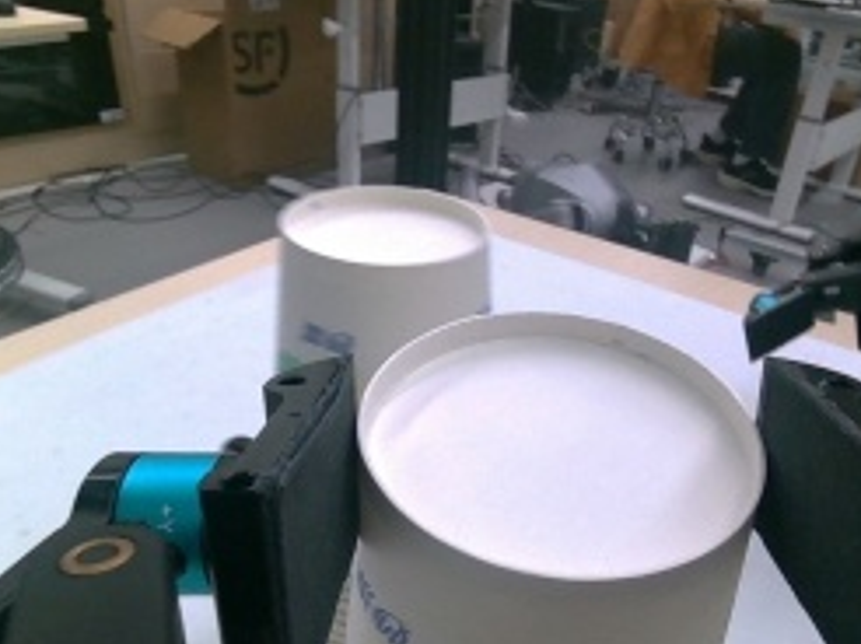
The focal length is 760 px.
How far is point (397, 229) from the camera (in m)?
0.193
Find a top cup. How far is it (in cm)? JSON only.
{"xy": [383, 257], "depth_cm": 17.7}
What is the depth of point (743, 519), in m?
0.087
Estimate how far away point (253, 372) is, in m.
0.475
